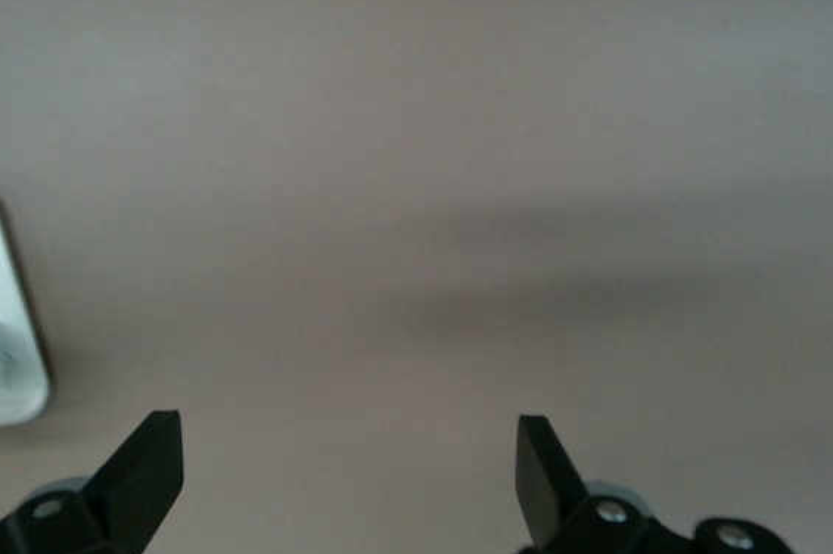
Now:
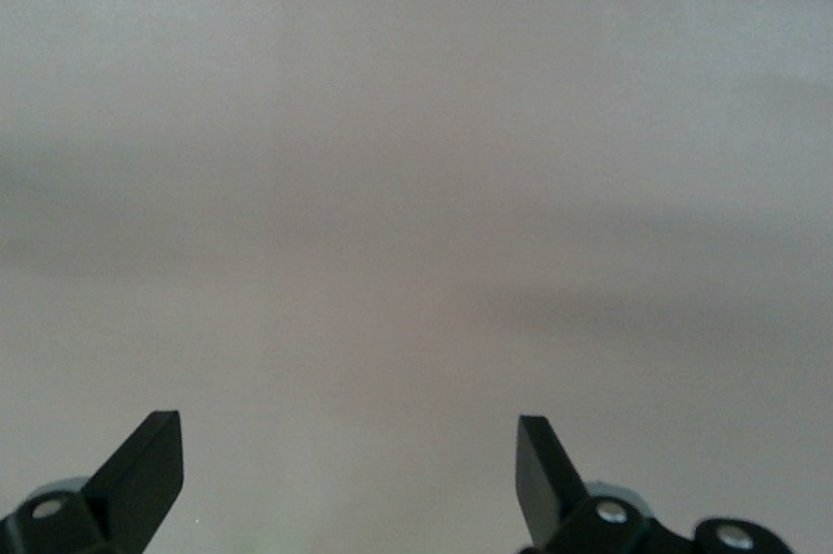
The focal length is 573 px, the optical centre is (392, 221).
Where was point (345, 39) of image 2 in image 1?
[542, 120]
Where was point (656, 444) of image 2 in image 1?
out of view
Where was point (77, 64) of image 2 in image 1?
[255, 193]
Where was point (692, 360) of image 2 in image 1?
out of view
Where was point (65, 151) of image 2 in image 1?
[248, 287]
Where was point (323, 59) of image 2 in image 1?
[521, 145]
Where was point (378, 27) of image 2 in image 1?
[574, 103]
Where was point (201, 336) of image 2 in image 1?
[415, 462]
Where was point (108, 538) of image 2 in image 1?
on the gripper
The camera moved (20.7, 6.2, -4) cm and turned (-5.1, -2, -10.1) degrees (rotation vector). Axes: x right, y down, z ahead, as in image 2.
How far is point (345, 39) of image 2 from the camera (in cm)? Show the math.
In image 1: (542, 120)
Lens distortion: small
With the camera's turn undone = (542, 120) rotated by (5.1, 2, 10.1) degrees = (587, 96)
Disparity in x = 587 - 345 = 242 px
Pixels from centre = 587 - 392 = 195 px
Depth = (focal length · move right - pixels from centre · move ahead) / disparity = (573 · 20.7 - 195 · (-4)) / 242 = (11861.1 - (-780)) / 242 = 12641.1 / 242 = 52.2 cm
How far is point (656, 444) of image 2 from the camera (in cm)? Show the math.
In image 1: out of view, so can't triangulate
Depth by eye ≈ 61.3 cm
